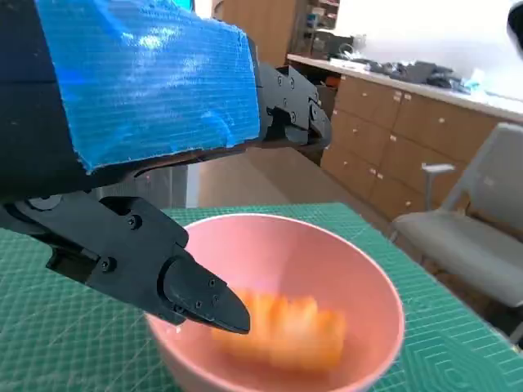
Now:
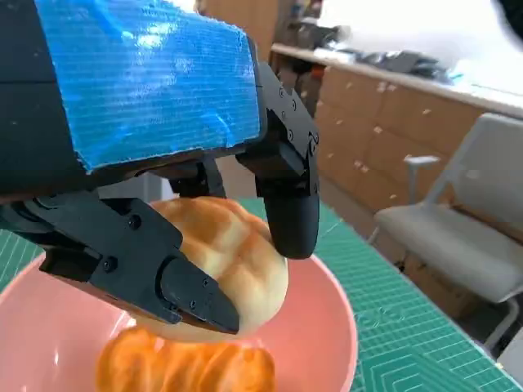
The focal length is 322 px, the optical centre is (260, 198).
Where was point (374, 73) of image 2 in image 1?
[390, 82]
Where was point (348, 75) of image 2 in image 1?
[364, 84]
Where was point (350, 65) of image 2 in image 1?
[366, 74]
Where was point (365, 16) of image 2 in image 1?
[380, 27]
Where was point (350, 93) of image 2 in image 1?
[366, 102]
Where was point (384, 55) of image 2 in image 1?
[399, 65]
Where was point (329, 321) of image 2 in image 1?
[377, 301]
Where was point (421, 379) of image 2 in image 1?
[448, 356]
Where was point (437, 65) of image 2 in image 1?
[452, 75]
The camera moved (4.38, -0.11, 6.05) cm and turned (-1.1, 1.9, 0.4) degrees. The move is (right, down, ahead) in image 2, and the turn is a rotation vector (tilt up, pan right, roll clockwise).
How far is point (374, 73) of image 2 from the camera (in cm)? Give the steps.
Match in image 1: (390, 82)
Lens distortion: small
Without the rotation = (390, 82) rotated by (1.1, -1.9, -0.4) degrees = (378, 76)
Disparity in x = 378 - 374 = 4 px, too small to triangulate
Estimated depth: about 193.3 cm
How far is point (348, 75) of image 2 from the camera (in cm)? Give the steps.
Match in image 1: (364, 84)
Lens distortion: small
Without the rotation = (364, 84) rotated by (1.1, -1.9, -0.4) degrees = (352, 77)
Disparity in x = 352 - 348 = 4 px, too small to triangulate
Estimated depth: about 212.0 cm
